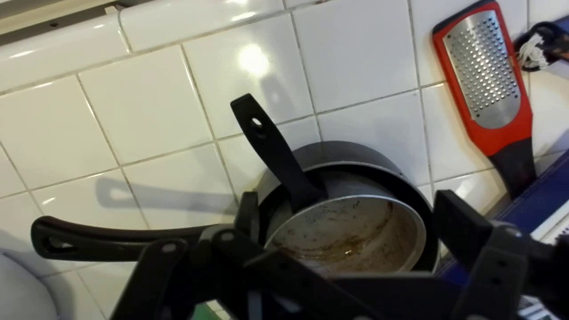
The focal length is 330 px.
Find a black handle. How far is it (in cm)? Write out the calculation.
Location: (276, 156)
Edges: (262, 160), (287, 143)
Size in pixels = sqrt((287 - 262)**2 + (160 - 143)**2) = 30 px
Actual size ~ 2.2 cm
Distance = focal length * actual size / size in pixels = 330 * 2.2 / 30 = 24.2 cm
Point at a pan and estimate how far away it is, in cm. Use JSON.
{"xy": [346, 238], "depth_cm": 38.4}
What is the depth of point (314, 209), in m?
0.358
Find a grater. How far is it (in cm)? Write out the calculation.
Location: (486, 80)
Edges: (459, 112), (525, 90)
Size in pixels = sqrt((525 - 459)**2 + (112 - 90)**2) = 70 px
Actual size ~ 6.8 cm
Distance = focal length * actual size / size in pixels = 330 * 6.8 / 70 = 32.1 cm
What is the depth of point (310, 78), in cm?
33.4
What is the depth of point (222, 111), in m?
0.344
